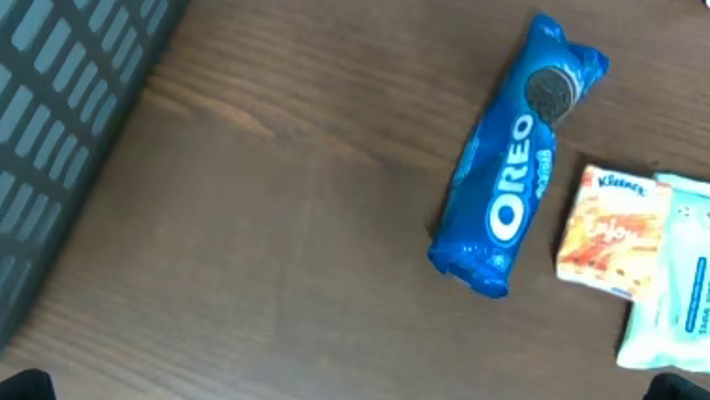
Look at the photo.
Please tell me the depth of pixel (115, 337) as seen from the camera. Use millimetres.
382
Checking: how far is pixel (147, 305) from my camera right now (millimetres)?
387
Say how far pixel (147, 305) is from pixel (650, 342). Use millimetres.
309
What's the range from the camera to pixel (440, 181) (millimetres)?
411
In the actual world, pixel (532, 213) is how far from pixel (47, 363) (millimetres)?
316
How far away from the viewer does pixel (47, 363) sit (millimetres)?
377
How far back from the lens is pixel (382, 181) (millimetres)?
410
